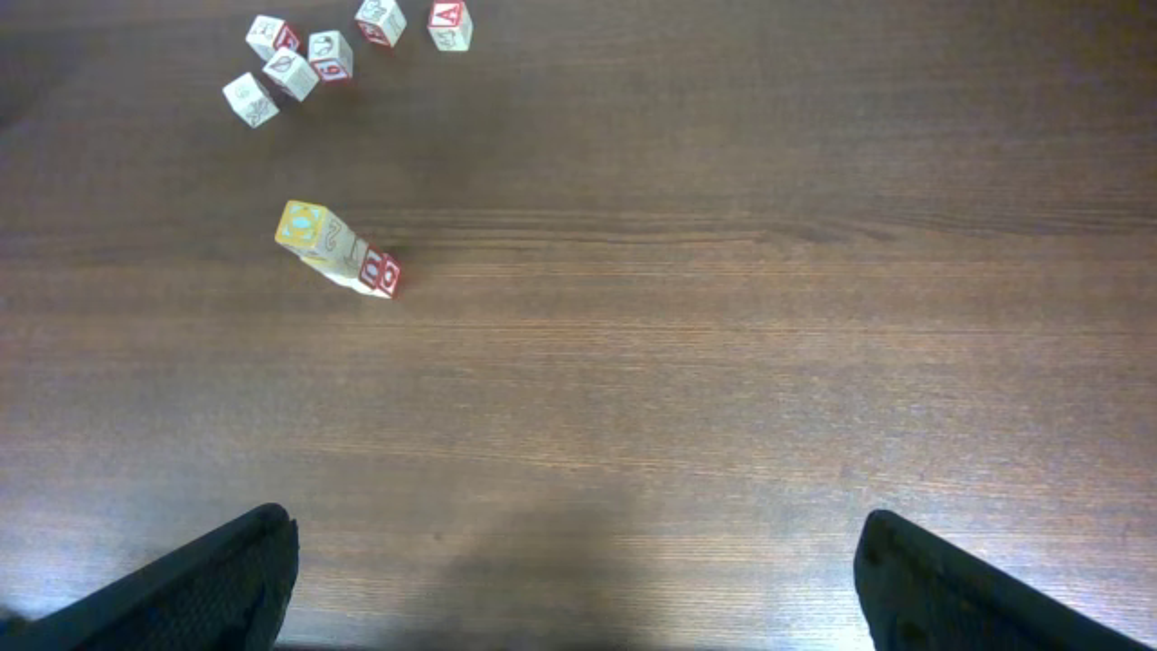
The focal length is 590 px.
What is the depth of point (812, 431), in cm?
42.7
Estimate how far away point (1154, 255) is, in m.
0.429
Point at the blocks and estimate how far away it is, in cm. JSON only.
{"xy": [335, 252], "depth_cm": 41.3}
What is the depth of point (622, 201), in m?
0.495
